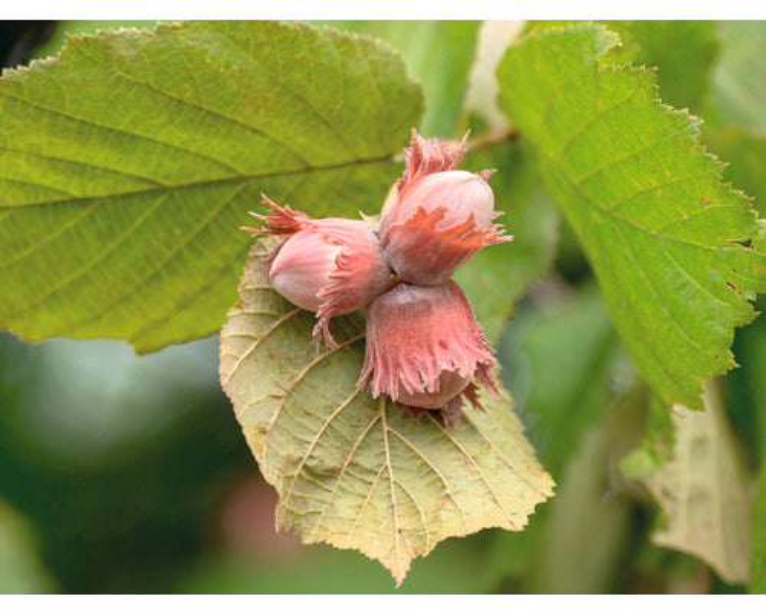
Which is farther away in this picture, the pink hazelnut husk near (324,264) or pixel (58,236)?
Pixel (58,236).

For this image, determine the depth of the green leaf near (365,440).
0.235 meters.

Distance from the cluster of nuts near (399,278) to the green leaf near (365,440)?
0.034 meters.

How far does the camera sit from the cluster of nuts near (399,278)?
0.223 meters.

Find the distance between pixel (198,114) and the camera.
0.254 meters.

